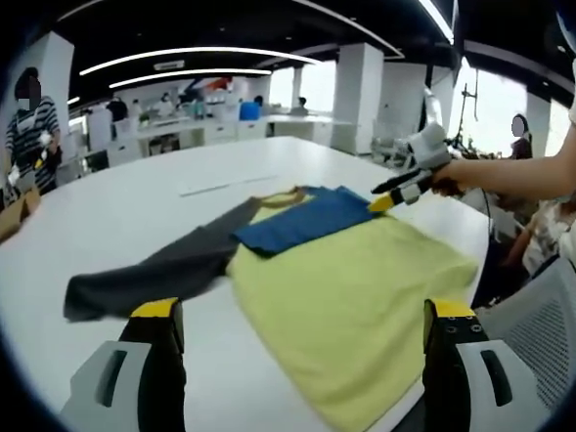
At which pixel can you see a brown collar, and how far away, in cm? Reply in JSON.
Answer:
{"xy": [287, 194], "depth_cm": 47.8}

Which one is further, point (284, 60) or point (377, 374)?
point (284, 60)

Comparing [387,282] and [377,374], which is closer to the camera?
[377,374]

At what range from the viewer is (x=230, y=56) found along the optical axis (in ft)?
14.230

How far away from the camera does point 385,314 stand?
0.211 m

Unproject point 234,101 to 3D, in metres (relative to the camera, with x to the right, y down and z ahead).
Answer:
(-0.672, -1.384, 2.188)

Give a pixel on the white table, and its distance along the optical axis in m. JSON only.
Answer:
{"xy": [127, 209], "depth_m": 0.404}

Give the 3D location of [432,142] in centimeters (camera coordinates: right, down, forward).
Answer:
(24.5, -12.7, 27.5)

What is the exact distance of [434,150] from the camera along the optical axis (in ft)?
0.913

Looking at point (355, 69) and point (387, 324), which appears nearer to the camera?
point (387, 324)

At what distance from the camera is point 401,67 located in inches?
129.93

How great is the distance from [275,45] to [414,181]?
5.485 m

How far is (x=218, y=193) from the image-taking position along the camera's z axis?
493mm

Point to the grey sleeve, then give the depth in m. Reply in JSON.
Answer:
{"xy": [156, 274], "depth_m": 0.234}

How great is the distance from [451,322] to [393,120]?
5.028m

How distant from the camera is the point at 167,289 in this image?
0.229 metres

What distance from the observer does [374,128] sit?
3768 millimetres

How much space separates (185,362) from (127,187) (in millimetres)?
610

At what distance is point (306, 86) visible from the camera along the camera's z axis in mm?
5074

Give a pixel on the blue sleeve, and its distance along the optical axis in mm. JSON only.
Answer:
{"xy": [298, 220], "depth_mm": 374}

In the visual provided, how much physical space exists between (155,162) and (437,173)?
979mm

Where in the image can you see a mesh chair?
(548, 318)
